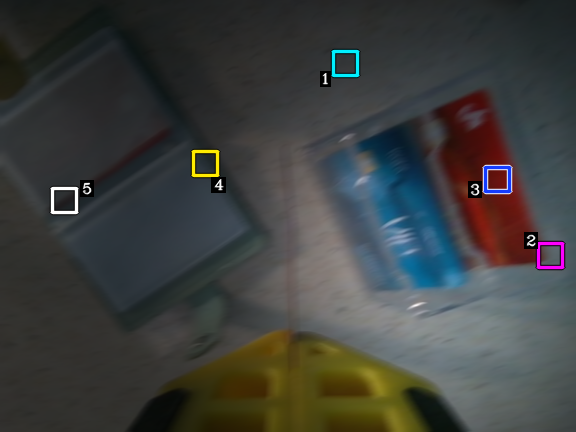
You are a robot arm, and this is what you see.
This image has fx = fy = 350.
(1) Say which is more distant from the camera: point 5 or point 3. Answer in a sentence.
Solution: Between point 5 and point 3, the object deeper in the scene is point 5.
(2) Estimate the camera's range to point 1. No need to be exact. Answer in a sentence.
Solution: The range from the camera to point 1 is 20 cm.
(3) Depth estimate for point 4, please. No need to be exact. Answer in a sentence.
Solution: Point 4 has a depth from the camera of 20 cm.
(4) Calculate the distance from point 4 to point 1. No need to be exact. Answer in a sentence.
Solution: Point 4 and point 1 sit about 10 cm from each other.
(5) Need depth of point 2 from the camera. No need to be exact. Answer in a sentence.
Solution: Looking through the camera, point 2 is about 22 cm away.
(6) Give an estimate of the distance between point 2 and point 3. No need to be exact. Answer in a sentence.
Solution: Point 2 and point 3 are 10 cm apart.
